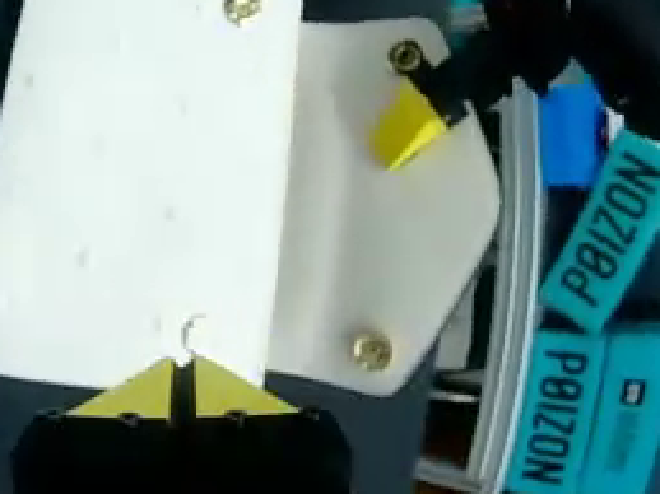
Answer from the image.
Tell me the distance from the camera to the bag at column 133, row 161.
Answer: 21.0 cm.
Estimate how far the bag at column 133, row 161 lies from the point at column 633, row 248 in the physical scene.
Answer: 92.6 cm.
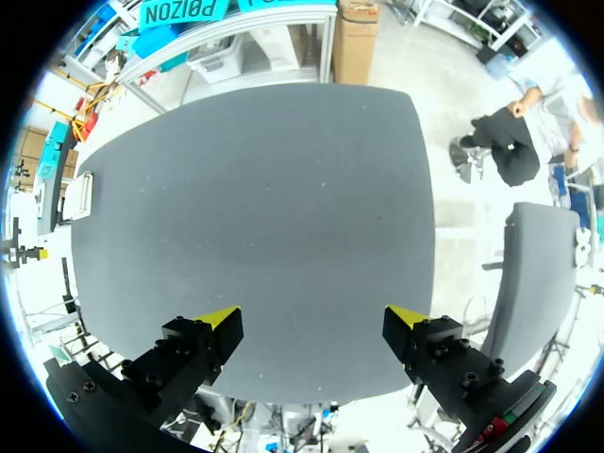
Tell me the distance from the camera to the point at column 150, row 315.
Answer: 33.1 cm.
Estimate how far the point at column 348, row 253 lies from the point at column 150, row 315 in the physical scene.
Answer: 47.6 cm.
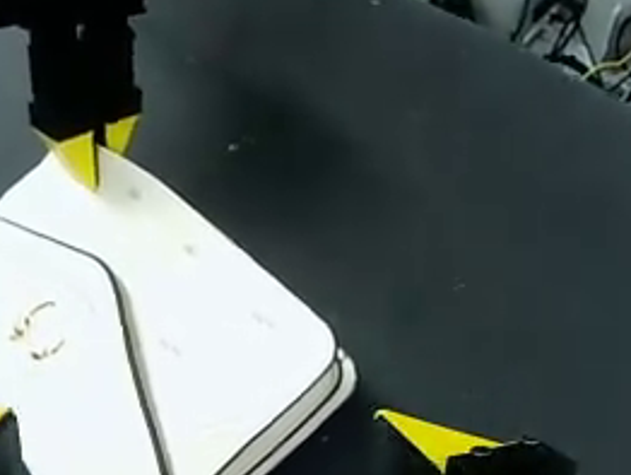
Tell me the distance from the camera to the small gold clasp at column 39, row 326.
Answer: 19.7 cm.
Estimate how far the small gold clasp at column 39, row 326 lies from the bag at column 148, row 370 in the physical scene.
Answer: 6.0 cm.
